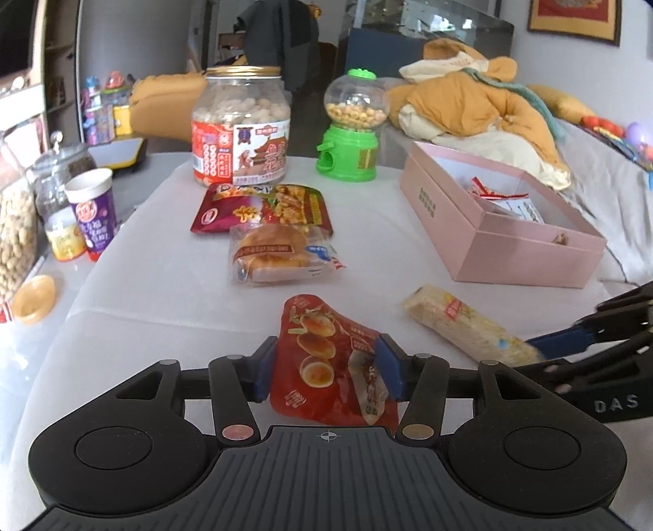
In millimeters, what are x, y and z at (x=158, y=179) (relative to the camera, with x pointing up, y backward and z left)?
(211, -614, 396)

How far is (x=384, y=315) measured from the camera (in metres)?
0.207

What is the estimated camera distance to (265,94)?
0.965 ft

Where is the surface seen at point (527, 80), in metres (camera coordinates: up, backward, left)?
(1.064, -1.195, -1.128)

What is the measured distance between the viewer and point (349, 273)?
23.7 cm

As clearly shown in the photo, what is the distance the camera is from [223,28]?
12.349 feet

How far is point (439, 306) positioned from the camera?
18.7cm

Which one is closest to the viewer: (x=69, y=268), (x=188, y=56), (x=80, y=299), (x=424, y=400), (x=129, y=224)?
(x=424, y=400)

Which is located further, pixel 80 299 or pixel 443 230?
pixel 443 230

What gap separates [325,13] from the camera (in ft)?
10.863

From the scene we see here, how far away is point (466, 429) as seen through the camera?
0.187 ft

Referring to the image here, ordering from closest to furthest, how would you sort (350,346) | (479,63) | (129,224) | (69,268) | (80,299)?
(350,346) < (80,299) < (129,224) < (69,268) < (479,63)

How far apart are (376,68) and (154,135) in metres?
1.208

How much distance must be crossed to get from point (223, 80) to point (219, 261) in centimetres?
20.3

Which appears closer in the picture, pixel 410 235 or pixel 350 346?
pixel 350 346

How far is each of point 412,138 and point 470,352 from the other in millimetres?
1052

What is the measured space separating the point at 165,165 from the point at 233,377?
0.785m

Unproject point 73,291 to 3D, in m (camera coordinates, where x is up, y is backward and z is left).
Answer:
(-0.032, -0.322, 0.361)

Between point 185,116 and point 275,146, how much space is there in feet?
4.174

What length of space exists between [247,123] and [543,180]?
1.007 meters

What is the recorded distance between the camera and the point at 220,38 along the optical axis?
3.892 m

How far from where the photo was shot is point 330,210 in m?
0.315

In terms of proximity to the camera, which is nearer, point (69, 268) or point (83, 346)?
point (83, 346)
